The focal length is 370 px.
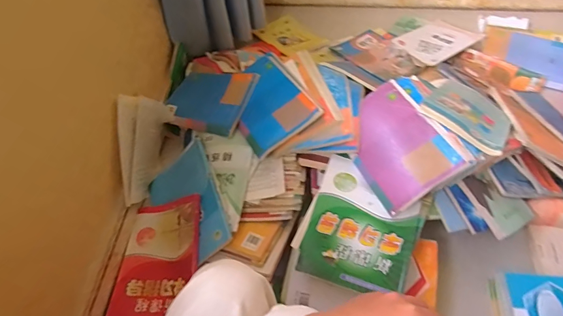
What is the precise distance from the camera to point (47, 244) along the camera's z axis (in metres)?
0.680

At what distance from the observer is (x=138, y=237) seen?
3.014 ft

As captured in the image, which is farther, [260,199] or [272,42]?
[272,42]

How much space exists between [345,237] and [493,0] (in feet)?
3.792

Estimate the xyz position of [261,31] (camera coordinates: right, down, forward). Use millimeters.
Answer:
(-71, -448, 1321)

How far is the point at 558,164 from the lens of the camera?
2.862 ft

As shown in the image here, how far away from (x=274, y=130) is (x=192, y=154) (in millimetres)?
234

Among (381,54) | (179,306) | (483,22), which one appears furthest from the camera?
(483,22)

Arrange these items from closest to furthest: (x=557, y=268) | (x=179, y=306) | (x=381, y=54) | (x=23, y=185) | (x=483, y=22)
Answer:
(x=179, y=306) → (x=23, y=185) → (x=557, y=268) → (x=381, y=54) → (x=483, y=22)

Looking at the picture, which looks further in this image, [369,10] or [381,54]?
[369,10]

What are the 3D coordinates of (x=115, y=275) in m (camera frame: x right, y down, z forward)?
(-0.380, 0.270, 0.852)

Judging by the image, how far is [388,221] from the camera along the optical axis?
2.522 ft

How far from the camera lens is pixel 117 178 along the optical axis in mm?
863

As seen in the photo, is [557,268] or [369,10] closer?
[557,268]

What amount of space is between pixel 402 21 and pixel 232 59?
0.658 meters

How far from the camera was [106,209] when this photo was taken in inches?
32.51

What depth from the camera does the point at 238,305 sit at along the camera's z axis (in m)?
0.445

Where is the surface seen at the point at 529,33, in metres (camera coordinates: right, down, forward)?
(0.819, -0.411, 1.231)

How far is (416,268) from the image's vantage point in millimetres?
774

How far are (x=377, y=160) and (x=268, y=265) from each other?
1.068 feet

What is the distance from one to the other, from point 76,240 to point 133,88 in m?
0.416

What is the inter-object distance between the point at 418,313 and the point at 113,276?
723 millimetres

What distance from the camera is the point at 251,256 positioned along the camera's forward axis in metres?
0.778
